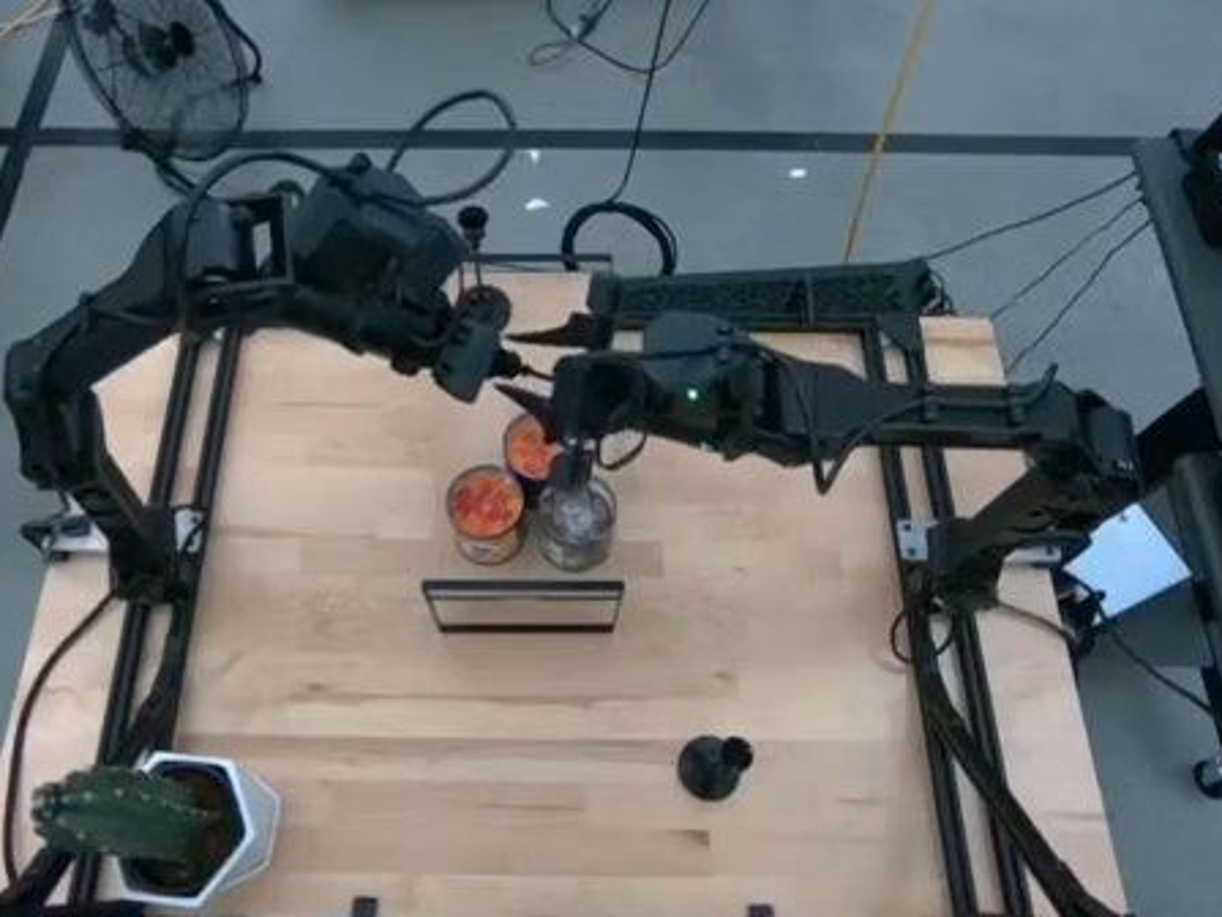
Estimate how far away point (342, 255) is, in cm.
54.5
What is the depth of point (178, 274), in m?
0.527
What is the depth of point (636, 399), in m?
0.673
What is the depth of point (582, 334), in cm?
69.3
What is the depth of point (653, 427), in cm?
67.7
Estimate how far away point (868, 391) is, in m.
0.651
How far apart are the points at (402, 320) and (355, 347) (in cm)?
3.9
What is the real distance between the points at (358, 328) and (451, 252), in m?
0.088
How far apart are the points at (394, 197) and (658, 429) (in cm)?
26.8
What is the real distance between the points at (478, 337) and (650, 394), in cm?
15.3
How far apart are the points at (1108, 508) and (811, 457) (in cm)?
25.0
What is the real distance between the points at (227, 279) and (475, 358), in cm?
16.6
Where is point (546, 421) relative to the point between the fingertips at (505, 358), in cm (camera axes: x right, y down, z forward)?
3.4, 5.3, -2.4
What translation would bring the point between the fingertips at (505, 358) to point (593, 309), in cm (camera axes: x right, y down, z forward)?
7.0, -3.4, -4.5
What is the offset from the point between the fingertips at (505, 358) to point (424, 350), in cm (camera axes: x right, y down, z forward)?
-5.8, 0.2, -7.6
